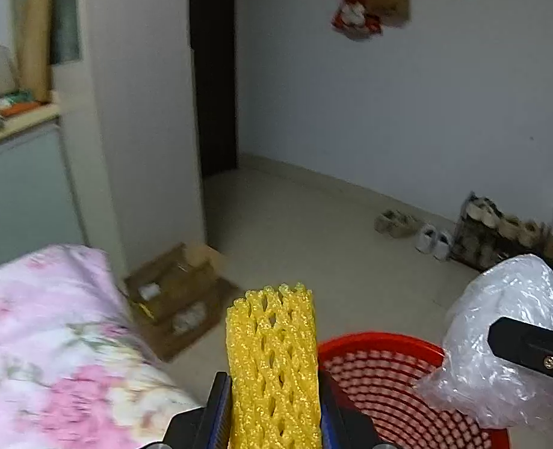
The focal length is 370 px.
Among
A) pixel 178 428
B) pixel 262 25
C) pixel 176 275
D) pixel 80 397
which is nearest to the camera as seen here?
pixel 178 428

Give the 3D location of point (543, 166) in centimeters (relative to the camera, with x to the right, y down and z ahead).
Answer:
(121.6, -33.2, 137.6)

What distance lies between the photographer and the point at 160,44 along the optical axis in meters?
0.884

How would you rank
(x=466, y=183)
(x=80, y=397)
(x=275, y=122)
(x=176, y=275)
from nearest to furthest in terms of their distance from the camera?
(x=80, y=397), (x=176, y=275), (x=466, y=183), (x=275, y=122)

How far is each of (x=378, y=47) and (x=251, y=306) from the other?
1.896 m

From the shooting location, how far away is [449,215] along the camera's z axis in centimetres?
180.4

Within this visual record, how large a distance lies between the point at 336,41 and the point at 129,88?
1.319 m

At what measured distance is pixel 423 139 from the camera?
174.6cm

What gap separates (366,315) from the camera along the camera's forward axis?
128.7cm

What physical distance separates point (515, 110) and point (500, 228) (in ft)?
1.822

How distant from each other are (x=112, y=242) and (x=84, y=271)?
69.5cm

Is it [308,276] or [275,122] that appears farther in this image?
[275,122]

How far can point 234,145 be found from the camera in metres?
2.474

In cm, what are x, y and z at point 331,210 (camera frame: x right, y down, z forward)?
(29.4, -8.2, 199.5)

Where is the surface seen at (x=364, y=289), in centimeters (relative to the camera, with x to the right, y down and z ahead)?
(34.7, 24.9, 141.8)

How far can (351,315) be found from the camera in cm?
128.5

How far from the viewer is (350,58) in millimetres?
1801

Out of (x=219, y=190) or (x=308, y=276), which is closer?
(x=308, y=276)

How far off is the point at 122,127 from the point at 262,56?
1.483 m

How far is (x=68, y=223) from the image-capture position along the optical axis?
1.112 meters

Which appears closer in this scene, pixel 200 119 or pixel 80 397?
pixel 80 397

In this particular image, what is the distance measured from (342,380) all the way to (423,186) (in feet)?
5.599

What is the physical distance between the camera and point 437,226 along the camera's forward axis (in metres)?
1.813
